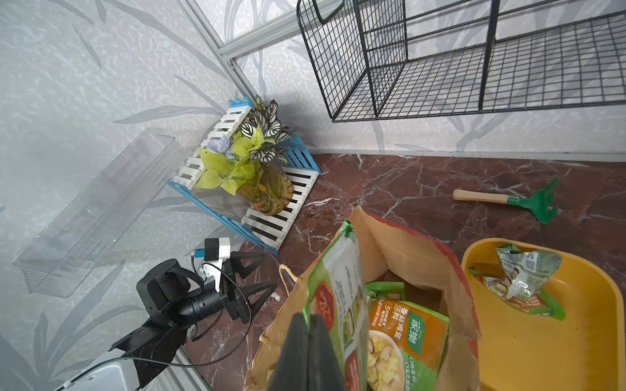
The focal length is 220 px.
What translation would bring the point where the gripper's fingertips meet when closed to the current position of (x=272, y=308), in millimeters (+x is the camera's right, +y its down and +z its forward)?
(-86, 217, 469)

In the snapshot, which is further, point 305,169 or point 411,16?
point 305,169

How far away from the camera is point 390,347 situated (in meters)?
0.315

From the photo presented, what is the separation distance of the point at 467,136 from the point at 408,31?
28.1 centimetres

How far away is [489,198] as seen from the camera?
0.445 meters

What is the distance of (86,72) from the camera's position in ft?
1.515

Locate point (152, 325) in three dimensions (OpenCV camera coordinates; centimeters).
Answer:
(-26.7, 20.9, 38.2)

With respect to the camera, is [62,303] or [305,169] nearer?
[62,303]

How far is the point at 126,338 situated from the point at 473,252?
23.37 inches

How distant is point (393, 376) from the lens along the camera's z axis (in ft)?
0.973

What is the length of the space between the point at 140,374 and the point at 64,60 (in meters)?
0.565

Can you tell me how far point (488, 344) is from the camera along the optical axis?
0.343 metres

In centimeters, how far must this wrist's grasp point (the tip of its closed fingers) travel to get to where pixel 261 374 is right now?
21.0

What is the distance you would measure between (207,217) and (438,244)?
26.24 inches

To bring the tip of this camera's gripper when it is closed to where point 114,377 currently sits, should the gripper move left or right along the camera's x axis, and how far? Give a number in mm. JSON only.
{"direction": "left", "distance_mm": 264}

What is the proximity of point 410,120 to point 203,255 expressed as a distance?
567mm

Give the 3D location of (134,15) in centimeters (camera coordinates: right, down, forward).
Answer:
(-39.5, -39.1, 50.6)

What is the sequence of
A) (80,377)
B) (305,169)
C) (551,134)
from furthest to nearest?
(305,169) → (551,134) → (80,377)

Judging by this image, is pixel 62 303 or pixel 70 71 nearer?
pixel 70 71

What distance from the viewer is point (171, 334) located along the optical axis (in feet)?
1.218

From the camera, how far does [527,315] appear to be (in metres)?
0.340

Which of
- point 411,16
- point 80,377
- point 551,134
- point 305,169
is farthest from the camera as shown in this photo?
point 305,169

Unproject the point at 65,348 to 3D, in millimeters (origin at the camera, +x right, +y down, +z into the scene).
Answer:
(-552, 325, 504)

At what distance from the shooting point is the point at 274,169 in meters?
0.657

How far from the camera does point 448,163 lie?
21.53 inches

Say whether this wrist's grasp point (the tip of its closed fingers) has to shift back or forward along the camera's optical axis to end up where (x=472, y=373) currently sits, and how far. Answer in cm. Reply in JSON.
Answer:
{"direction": "forward", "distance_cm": 7.3}

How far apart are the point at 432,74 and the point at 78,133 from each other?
0.756m
